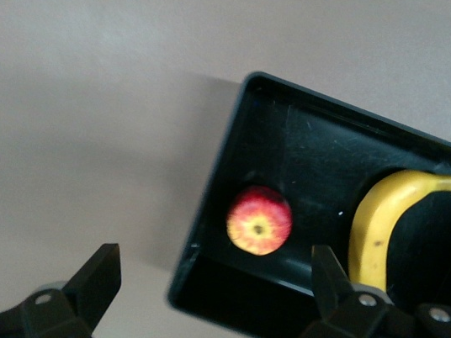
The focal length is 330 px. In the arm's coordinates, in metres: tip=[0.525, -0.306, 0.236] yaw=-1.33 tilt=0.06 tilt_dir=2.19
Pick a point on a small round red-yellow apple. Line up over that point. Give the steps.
Small round red-yellow apple: pixel (259, 218)
Where the gripper would land: (238, 169)
Gap right in the image: about 0.024 m
Gap up in the image: about -0.037 m
Image right, in the arm's axes = (cos(yaw), sin(yaw)) = (cos(-1.33), sin(-1.33)) = (0.238, -0.971)
Image up, in the arm's axes = (-sin(yaw), cos(yaw)) = (0.971, 0.238)
Move = gap right * image right + gap up * image up = 0.024 * (0.238, -0.971) + (-0.037) * (0.971, 0.238) = (-0.030, -0.032) m
New position = tip + move = (0.525, -0.306) + (-0.030, -0.032) = (0.495, -0.338) m
Length of the move = sqrt((-0.030)^2 + (-0.032)^2) = 0.044 m
Lined up already (within 0.02 m)? 0.044 >= 0.02, so no
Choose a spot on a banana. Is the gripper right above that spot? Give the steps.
Banana: pixel (403, 188)
Where the gripper would land: (238, 169)
Gap right in the image: about 0.181 m
Gap up in the image: about -0.016 m
Image right, in the arm's axes = (cos(yaw), sin(yaw)) = (cos(-1.33), sin(-1.33)) = (0.238, -0.971)
Image up, in the arm's axes = (-sin(yaw), cos(yaw)) = (0.971, 0.238)
Move = gap right * image right + gap up * image up = 0.181 * (0.238, -0.971) + (-0.016) * (0.971, 0.238) = (0.028, -0.180) m
New position = tip + move = (0.525, -0.306) + (0.028, -0.180) = (0.553, -0.486) m
Length of the move = sqrt(0.028^2 + (-0.180)^2) = 0.182 m
Lined up (within 0.02 m)? 0.182 >= 0.02, so no
